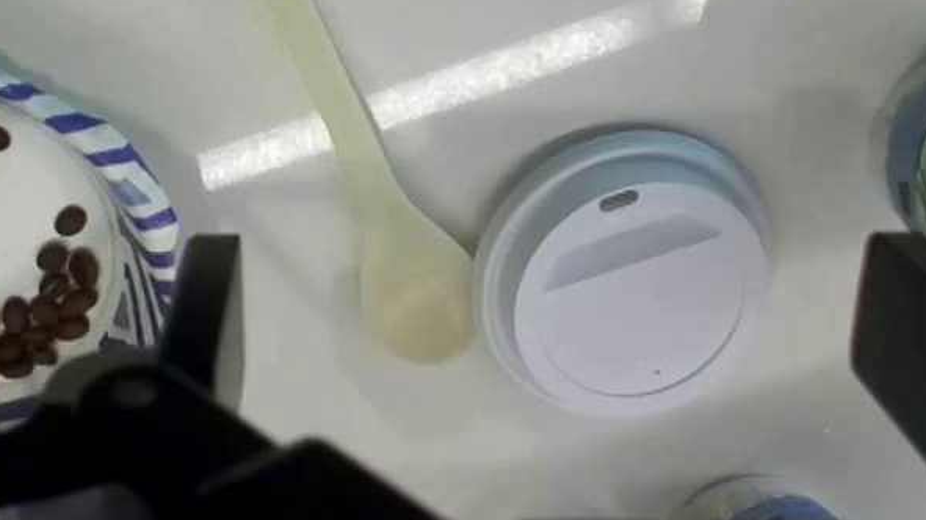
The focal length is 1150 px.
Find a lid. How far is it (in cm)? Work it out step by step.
Location: (622, 270)
Edge pixels: (477, 273), (768, 273)
Span in the image = 768 − 477 = 291 px
Actual span ≈ 8.5 cm
Distance from the camera = focal length × actual span ÷ span in the image = 1150 × 8.5 ÷ 291 = 33.6 cm
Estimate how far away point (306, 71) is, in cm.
32.1
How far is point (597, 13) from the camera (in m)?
0.323
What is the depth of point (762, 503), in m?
0.374
